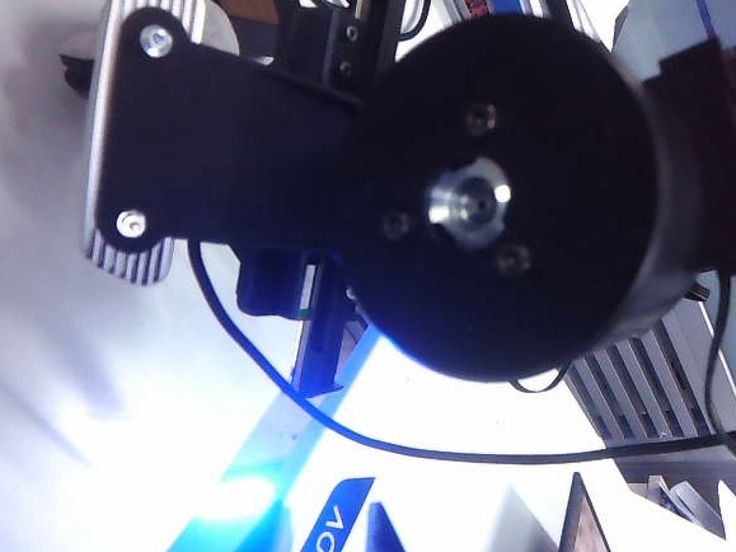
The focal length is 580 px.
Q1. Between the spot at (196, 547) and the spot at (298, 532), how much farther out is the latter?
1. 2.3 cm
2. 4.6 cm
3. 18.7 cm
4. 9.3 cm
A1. 2.

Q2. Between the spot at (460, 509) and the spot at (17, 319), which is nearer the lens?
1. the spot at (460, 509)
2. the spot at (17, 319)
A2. 2.

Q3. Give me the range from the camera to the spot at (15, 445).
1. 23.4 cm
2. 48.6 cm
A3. 1.

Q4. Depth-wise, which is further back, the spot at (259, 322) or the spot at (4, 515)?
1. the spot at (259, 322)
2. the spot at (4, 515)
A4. 1.

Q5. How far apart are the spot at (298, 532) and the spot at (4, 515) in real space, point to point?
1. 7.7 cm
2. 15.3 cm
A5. 2.

